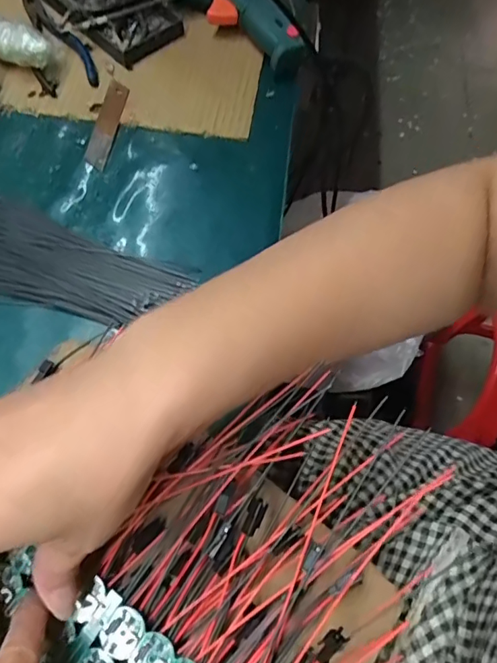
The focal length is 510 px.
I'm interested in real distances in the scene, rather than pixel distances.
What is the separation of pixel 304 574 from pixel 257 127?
1.121 ft

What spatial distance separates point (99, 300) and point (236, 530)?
17.2 centimetres

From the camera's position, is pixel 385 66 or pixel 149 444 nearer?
pixel 149 444

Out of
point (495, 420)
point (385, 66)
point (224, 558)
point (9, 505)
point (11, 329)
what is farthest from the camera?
point (385, 66)

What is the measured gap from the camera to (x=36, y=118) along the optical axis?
17.00 inches

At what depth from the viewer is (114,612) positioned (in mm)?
255

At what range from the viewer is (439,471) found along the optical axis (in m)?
0.427

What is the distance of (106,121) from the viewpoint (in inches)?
16.84

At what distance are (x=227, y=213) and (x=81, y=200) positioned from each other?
114 mm

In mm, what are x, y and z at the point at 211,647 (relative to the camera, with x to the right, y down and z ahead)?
(-18, 155, 250)

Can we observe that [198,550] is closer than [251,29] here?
Yes

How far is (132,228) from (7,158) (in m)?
0.132

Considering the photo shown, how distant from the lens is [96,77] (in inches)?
17.64

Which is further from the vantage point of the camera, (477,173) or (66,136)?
(66,136)

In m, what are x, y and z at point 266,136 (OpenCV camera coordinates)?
(0.015, -0.164, 0.431)

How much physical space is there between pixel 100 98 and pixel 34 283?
0.191 metres

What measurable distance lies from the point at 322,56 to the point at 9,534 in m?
0.603

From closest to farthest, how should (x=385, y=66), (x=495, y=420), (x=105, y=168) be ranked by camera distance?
1. (x=105, y=168)
2. (x=495, y=420)
3. (x=385, y=66)

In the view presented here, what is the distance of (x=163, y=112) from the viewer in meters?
0.431

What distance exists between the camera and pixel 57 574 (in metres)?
0.234

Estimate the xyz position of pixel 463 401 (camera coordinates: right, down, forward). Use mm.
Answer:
(460, 149, 1093)

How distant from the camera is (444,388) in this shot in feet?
3.556

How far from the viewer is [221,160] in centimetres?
41.8
